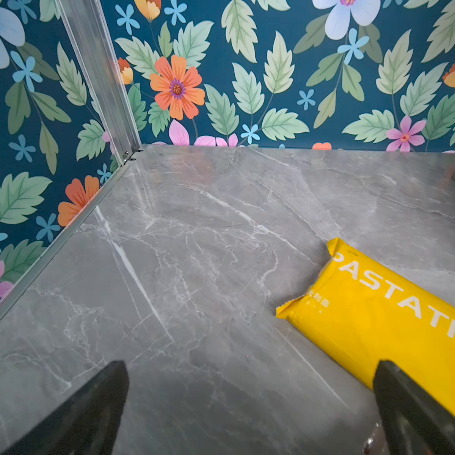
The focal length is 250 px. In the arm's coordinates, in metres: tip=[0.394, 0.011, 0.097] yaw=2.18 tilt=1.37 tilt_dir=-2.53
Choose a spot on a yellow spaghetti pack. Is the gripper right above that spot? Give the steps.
Yellow spaghetti pack: pixel (364, 313)
Spot straight below the gripper: (258, 443)
Gap right in the picture ≈ 0.077 m
Gap up in the picture ≈ 0.062 m
Picture right, in the arm's axes = (cos(yaw), sin(yaw)) = (cos(2.18), sin(2.18)) = (-0.572, 0.820)
Picture up, in the arm's axes = (-sin(yaw), cos(yaw)) = (-0.820, -0.572)
Move = gap right * picture right + gap up * picture up = 0.077 * (-0.572, 0.820) + 0.062 * (-0.820, -0.572) = (-0.095, 0.028) m
Goal = tip + move = (0.394, 0.011) + (-0.095, 0.028) = (0.299, 0.039) m
Length of the move = sqrt((-0.095)^2 + 0.028^2) = 0.099 m
Lined up (within 0.02 m)? 0.099 >= 0.02, so no
